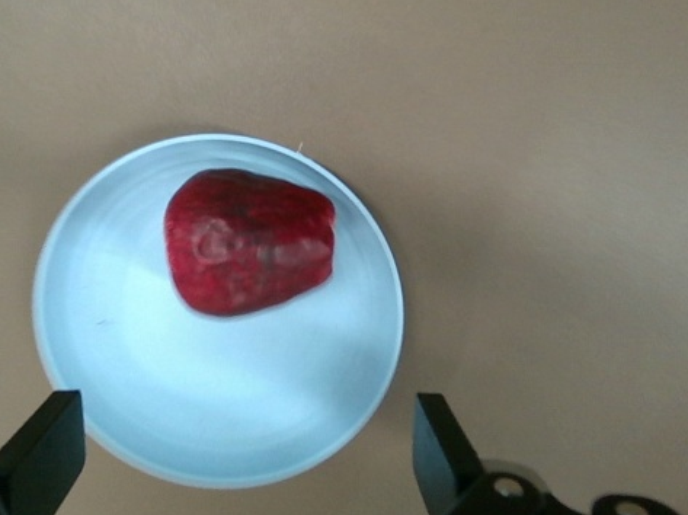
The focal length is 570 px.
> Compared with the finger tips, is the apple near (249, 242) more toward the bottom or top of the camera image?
top
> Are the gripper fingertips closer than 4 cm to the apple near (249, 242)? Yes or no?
no
